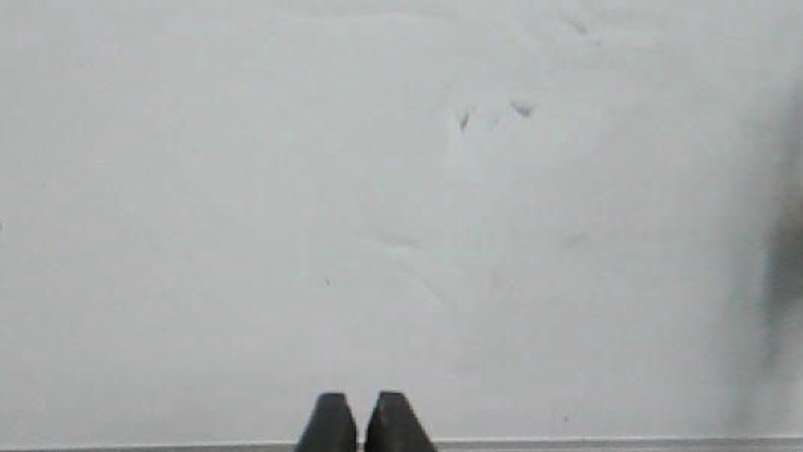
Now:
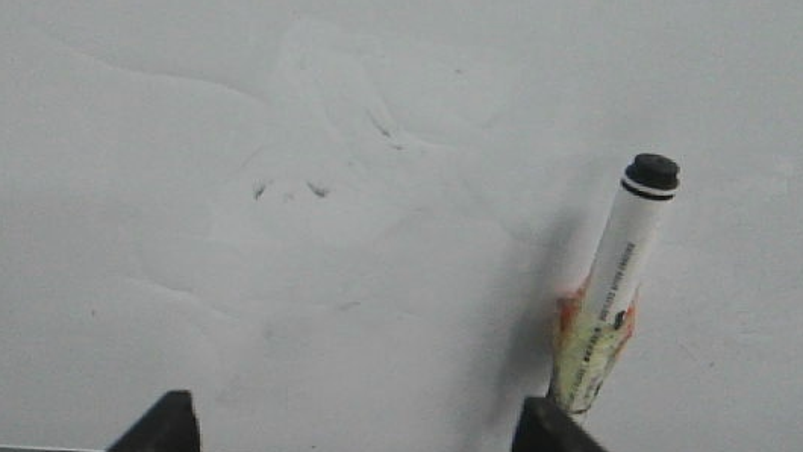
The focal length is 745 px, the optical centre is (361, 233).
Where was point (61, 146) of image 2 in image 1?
[278, 108]
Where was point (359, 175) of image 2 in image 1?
[562, 83]
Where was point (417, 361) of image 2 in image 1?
[664, 297]
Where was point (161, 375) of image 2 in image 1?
[395, 346]
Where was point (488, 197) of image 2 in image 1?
[706, 83]
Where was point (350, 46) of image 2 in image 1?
out of view
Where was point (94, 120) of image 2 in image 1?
[304, 76]
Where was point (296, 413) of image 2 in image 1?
[540, 378]
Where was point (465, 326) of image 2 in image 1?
[712, 245]
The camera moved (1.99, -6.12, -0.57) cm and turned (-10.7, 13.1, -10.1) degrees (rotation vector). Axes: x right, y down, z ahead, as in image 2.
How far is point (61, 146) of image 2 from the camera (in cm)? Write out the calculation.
Match in image 1: (278, 108)
Lens distortion: small
With the camera's turn undone = (278, 108) rotated by (10.7, -13.1, 10.1) degrees = (128, -82)
Shift in y = -82 − 146 = -228 px
Pixels from centre = -82 − 233 = -315 px
Depth = (focal length × move down − pixels from centre × move ahead) ÷ shift = (745 × (-6.12) − (-315) × (-0.57)) ÷ (-228) = (-4559.4 − 179.55) ÷ (-228) = -4738.95 ÷ (-228) = 20.8 cm
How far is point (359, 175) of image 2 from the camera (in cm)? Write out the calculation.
Match in image 1: (562, 83)
Lens distortion: small
With the camera's turn undone = (562, 83) rotated by (10.7, -13.1, 10.1) degrees = (429, -36)
Shift in y = -36 − 175 = -211 px
Pixels from centre = -36 − 233 = -269 px
Depth = (focal length × move down − pixels from centre × move ahead) ÷ shift = (745 × (-6.12) − (-269) × (-0.57)) ÷ (-211) = (-4559.4 − 153.33) ÷ (-211) = -4712.73 ÷ (-211) = 22.3 cm
